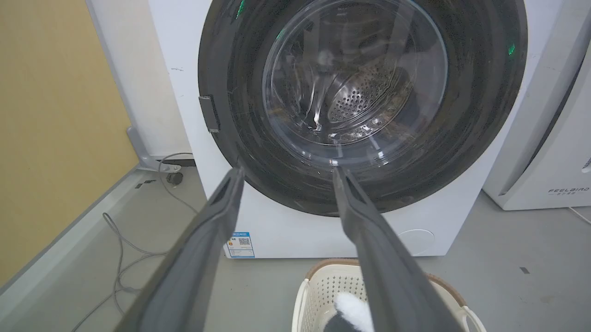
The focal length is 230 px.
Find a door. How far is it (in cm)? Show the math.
Pixel: (475, 115)
Opposite edges: (208, 108), (511, 108)
Size in pixels = 511 - 208 = 303 px
Actual size ≈ 47.6 cm
Depth = focal length × actual size / size in pixels = 230 × 47.6 / 303 = 36.1 cm
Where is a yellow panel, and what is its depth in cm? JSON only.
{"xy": [50, 129], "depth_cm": 66.5}
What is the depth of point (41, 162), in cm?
64.3
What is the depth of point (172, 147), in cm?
107.4
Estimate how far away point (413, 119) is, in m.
0.430
